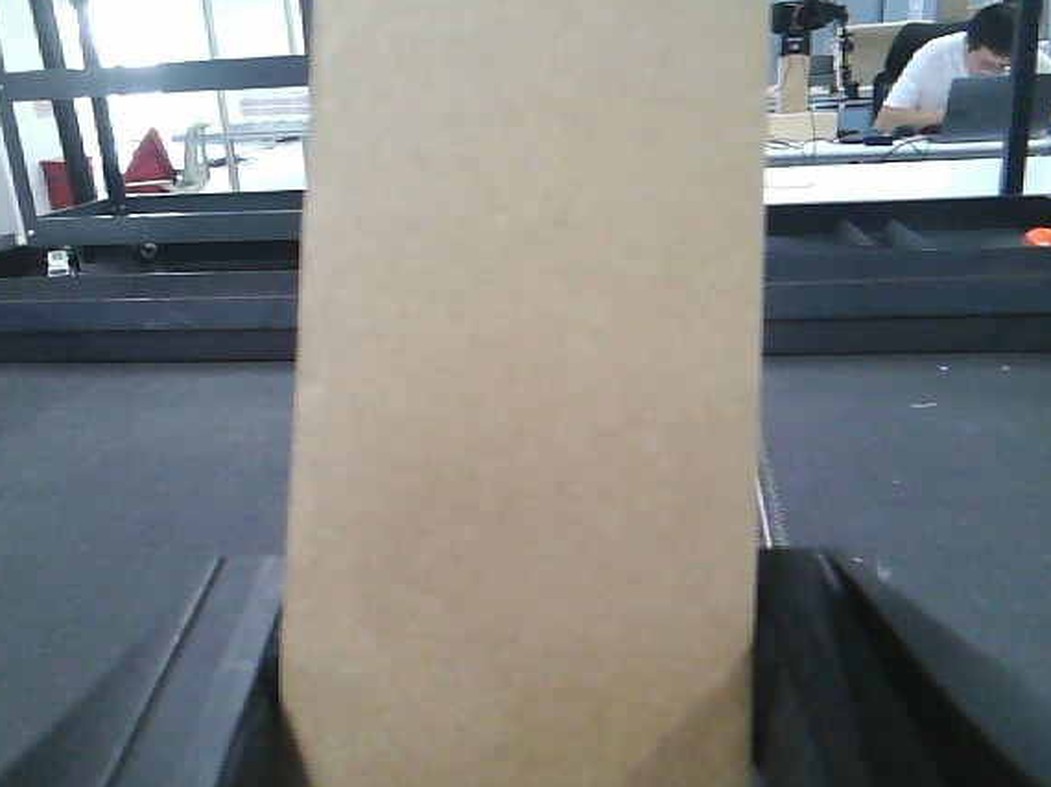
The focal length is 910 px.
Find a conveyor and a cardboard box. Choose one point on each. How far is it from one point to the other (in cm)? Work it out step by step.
Conveyor: pixel (85, 467), depth ≈ 82.9 cm
Cardboard box: pixel (528, 319), depth ≈ 9.2 cm
Offset in the image plane ≈ 39.6 cm
Depth offset = 82.9 - 9.2 = 73.7 cm
Total distance = sqrt(offset in the image plane^2 + depth offset^2) = sqrt(39.6^2 + 73.7^2) = 83.7 cm
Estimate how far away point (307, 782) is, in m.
0.092
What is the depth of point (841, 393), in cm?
90.1
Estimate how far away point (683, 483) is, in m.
0.091
